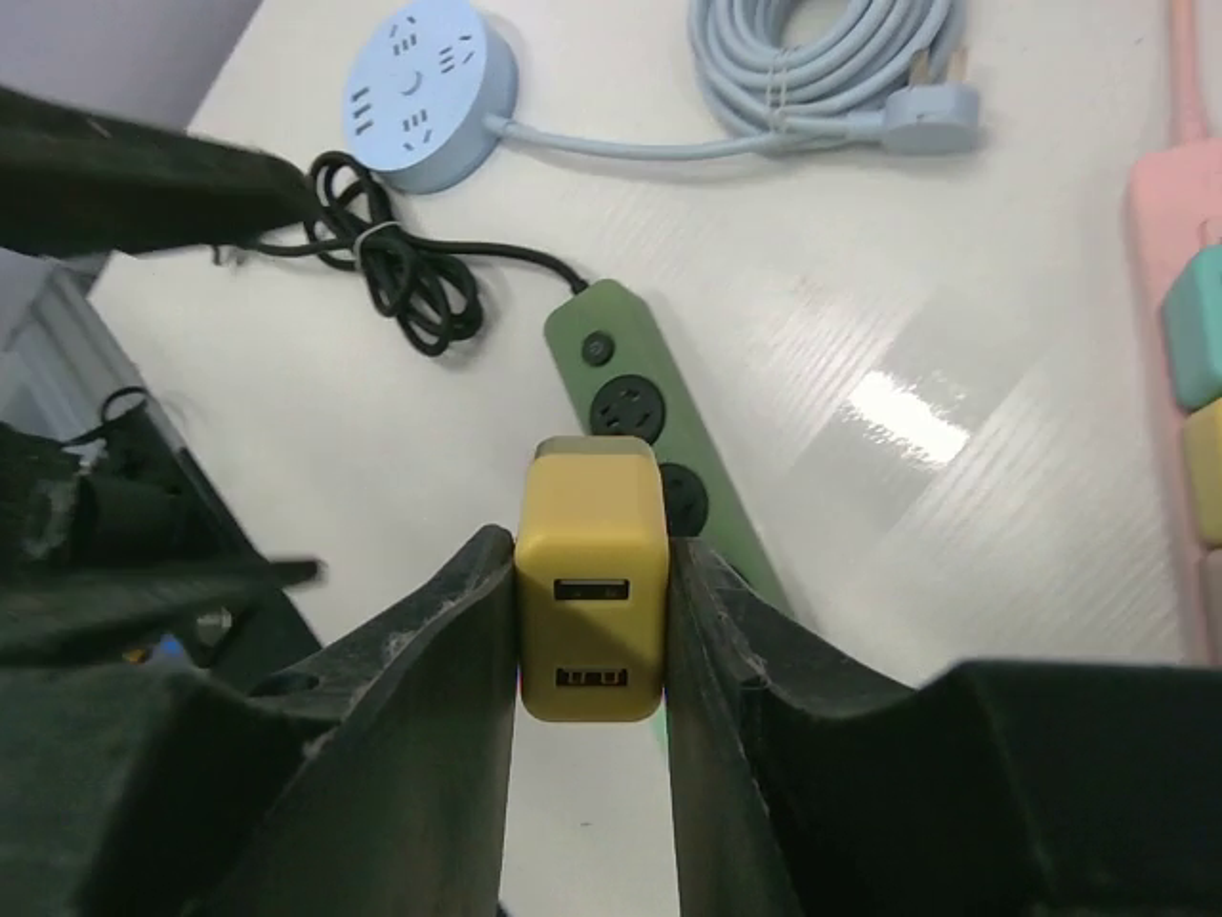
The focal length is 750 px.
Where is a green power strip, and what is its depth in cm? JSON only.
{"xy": [621, 377], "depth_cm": 33.4}
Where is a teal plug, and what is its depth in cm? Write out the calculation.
Pixel: (1194, 300)
Edge pixels: (1191, 260), (1191, 409)
Apparent span = 409 - 260 = 149 px
True span ≈ 4.6 cm
Depth = focal length × true span / apparent span = 750 × 4.6 / 149 = 23.2 cm
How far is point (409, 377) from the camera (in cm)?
43.0
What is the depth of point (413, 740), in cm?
6.8
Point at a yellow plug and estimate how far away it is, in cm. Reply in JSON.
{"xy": [592, 554], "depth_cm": 12.1}
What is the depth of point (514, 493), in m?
0.385
